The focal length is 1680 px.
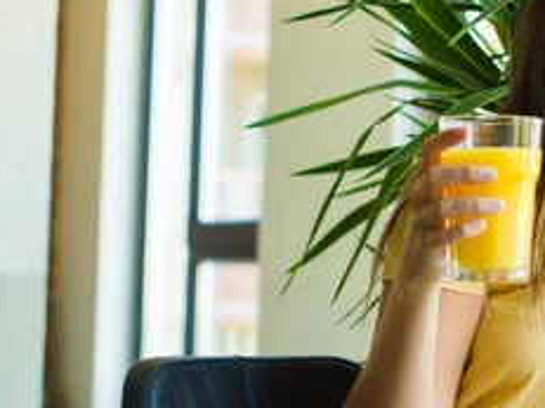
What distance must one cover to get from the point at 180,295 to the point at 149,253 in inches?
8.0

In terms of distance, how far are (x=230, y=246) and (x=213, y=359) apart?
3.67 metres

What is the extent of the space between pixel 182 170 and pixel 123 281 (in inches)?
17.5

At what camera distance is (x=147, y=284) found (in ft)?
19.5

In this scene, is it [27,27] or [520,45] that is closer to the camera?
[520,45]

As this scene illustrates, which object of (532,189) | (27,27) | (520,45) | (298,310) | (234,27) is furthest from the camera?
(234,27)

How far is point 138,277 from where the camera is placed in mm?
6023

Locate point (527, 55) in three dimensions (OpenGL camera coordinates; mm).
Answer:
(260, 152, -1707)

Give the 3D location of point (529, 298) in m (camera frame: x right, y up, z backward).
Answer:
(0.25, -0.09, -1.64)

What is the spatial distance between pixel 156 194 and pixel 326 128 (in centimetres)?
174

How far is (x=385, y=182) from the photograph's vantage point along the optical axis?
2296 millimetres

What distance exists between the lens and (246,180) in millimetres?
5602

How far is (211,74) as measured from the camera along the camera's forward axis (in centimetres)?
571

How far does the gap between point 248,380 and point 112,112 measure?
170 inches

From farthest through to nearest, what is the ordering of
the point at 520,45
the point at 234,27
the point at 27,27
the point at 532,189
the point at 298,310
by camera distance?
the point at 234,27, the point at 298,310, the point at 27,27, the point at 520,45, the point at 532,189

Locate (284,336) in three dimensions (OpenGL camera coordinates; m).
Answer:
(0.03, -0.35, -4.53)

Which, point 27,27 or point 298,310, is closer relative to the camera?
point 27,27

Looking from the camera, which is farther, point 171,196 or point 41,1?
point 171,196

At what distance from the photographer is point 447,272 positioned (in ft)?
4.56

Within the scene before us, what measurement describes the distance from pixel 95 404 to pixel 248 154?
42.2 inches

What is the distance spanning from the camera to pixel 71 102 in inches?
249

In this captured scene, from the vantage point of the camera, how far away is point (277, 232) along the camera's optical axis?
4592 millimetres

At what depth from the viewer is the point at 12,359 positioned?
3.30 m
